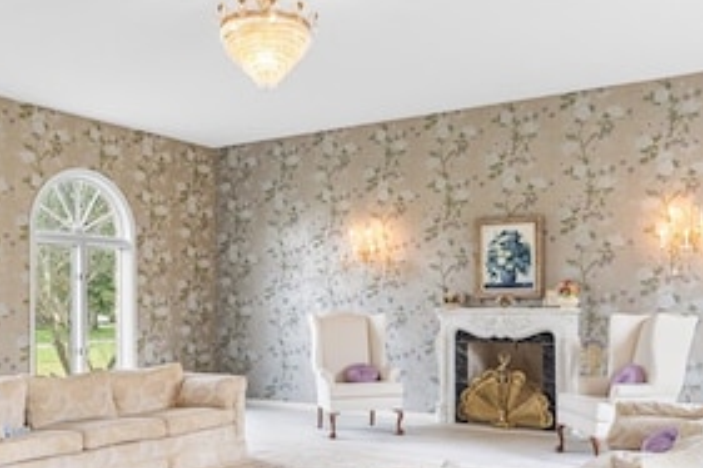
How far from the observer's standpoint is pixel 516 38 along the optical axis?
5723mm

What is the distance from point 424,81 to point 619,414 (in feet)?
13.1

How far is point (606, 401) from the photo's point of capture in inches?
223

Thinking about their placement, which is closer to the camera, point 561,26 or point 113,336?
point 561,26

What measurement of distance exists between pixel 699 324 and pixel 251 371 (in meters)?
4.88

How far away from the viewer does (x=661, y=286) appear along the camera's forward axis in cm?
660

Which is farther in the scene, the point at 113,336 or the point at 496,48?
the point at 113,336

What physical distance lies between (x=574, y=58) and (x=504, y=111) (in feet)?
4.65

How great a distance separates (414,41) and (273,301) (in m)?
4.03

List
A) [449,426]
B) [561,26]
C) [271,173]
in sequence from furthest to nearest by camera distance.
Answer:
[271,173], [449,426], [561,26]

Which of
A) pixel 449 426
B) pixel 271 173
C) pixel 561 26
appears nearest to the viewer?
pixel 561 26

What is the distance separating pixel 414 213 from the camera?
802cm

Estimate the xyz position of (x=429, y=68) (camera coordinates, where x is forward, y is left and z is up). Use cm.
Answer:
(644, -62, 131)

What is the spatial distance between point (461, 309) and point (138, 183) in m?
3.73

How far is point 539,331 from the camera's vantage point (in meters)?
7.02

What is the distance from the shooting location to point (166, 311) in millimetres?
8564

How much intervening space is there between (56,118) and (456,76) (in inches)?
152

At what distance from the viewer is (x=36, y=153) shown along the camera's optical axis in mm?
7355

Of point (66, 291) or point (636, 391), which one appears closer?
point (636, 391)

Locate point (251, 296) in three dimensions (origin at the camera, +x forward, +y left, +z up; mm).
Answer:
(9048, 1182, -763)

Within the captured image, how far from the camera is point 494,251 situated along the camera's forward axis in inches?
293

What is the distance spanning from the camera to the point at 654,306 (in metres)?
6.63

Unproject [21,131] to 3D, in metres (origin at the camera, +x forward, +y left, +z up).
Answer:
(7.25, 3.06, 0.92)
